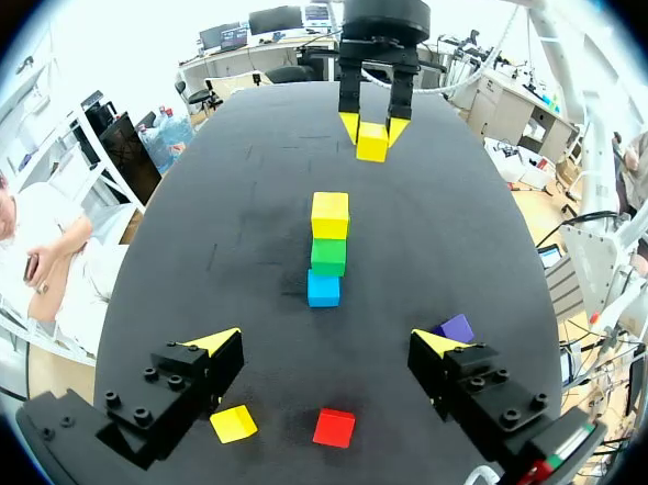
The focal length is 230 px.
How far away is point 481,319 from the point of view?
0.217 metres

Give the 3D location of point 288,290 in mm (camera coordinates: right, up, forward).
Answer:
(-39, -53, 249)

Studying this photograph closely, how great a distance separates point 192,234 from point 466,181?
0.453 metres

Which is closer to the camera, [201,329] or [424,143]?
[201,329]

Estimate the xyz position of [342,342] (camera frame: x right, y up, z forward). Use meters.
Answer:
(0.018, -0.101, 0.217)

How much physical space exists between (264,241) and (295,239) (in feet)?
0.133

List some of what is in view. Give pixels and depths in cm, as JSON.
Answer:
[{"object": "loose yellow cube", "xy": [234, 423], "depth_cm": 14.7}]

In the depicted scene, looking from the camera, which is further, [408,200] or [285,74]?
[285,74]

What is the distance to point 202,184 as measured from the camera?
35.3cm

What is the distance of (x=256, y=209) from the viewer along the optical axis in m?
0.315

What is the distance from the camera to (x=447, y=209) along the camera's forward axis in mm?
309

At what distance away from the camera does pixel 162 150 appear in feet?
4.899

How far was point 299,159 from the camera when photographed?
1.223 ft

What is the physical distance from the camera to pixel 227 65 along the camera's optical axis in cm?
223.5

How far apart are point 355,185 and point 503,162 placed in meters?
1.803

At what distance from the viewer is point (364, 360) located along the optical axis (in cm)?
20.6

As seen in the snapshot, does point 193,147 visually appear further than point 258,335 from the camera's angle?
Yes

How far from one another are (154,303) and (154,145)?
1870 millimetres
